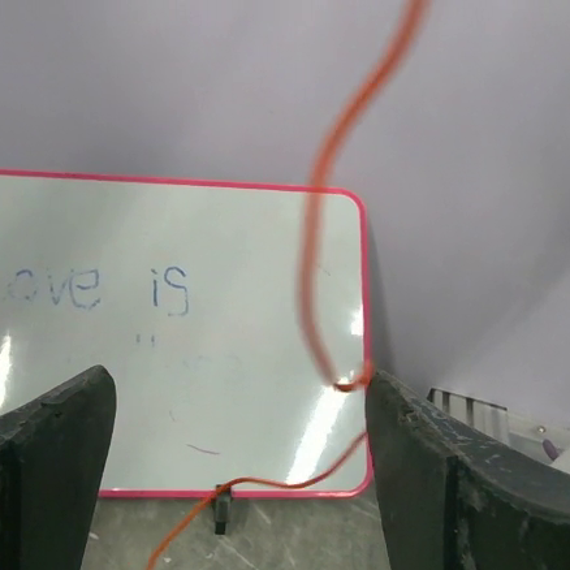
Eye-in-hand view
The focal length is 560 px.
Measured only along the gripper's pointing direction, how far away from the fingertips is the pink-rimmed whiteboard at (x=126, y=273)?
11.0 inches
Measure the sideways offset of the pink-rimmed whiteboard at (x=126, y=273) from the jaws.
4.8 inches left
